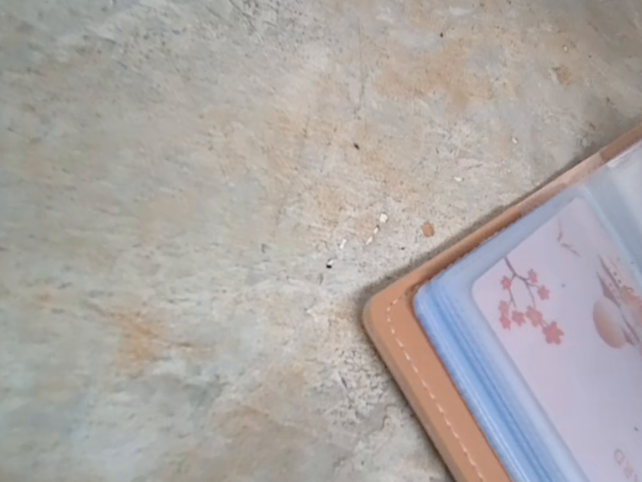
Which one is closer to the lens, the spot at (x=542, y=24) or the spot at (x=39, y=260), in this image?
the spot at (x=39, y=260)

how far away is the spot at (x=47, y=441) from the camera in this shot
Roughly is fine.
Maybe 4 inches.

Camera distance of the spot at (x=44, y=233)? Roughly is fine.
Roughly 4 inches.

